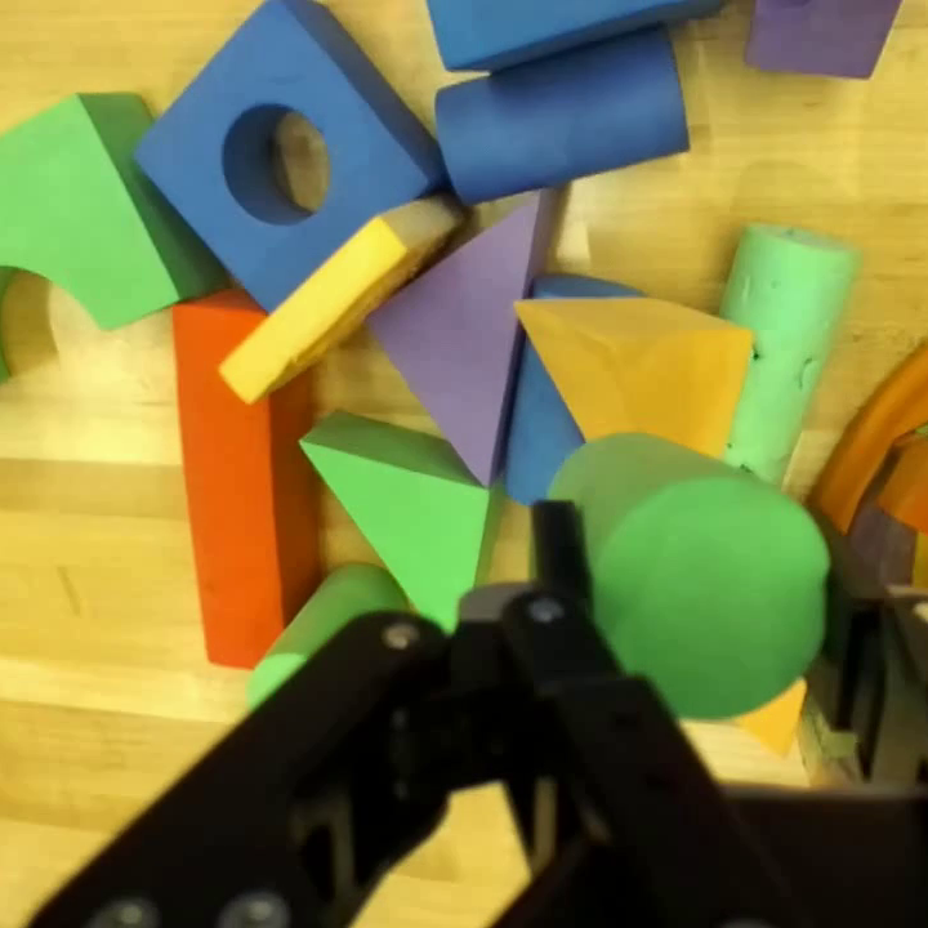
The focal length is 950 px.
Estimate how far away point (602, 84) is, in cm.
27.9
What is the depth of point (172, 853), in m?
0.08
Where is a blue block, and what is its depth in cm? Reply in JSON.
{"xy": [291, 66], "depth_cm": 29.7}
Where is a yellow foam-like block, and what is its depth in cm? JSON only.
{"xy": [373, 266], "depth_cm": 27.5}
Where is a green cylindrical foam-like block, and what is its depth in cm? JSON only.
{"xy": [704, 543], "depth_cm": 14.4}
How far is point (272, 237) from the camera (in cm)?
31.8
